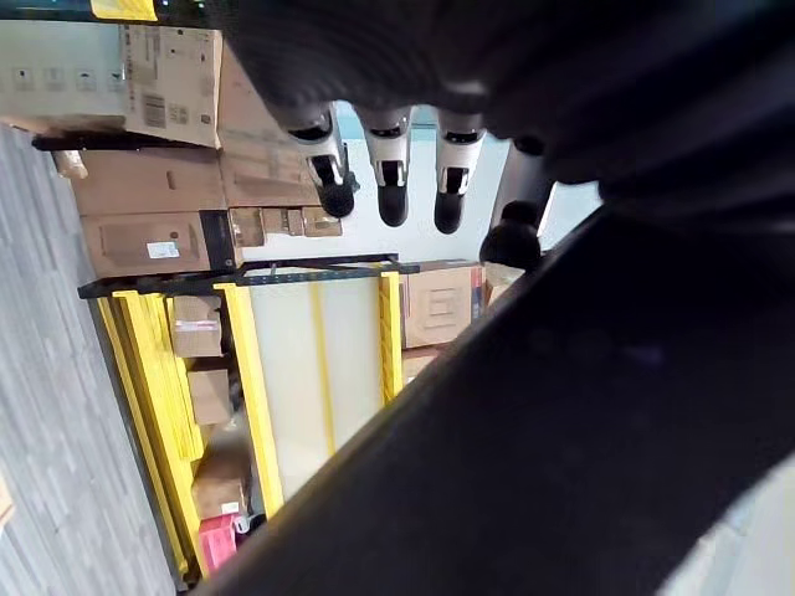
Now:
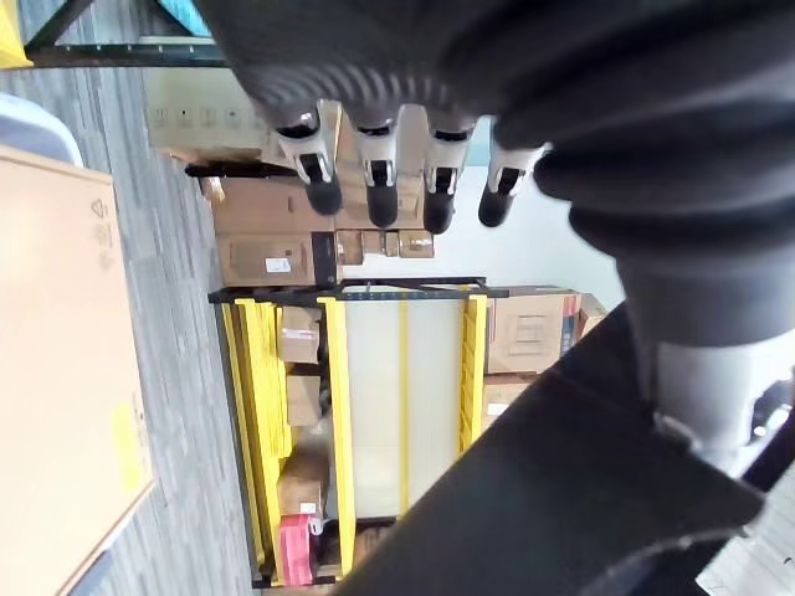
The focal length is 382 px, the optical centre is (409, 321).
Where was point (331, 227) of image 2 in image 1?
[222, 205]
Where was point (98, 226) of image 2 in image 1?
out of view
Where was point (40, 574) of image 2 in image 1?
out of view
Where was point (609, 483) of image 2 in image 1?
moved
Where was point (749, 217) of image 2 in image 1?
moved
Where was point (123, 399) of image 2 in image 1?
out of view
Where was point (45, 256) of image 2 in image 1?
out of view
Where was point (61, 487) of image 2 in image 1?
out of view
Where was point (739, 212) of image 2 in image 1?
moved
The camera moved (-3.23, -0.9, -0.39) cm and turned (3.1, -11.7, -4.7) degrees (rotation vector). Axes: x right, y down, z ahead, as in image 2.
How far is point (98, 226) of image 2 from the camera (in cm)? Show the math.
Match in image 1: out of view, so can't triangulate
Estimated depth ≈ 38.3 cm
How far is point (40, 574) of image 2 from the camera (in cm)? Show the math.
Match in image 1: out of view, so can't triangulate
Estimated depth ≈ 30.4 cm
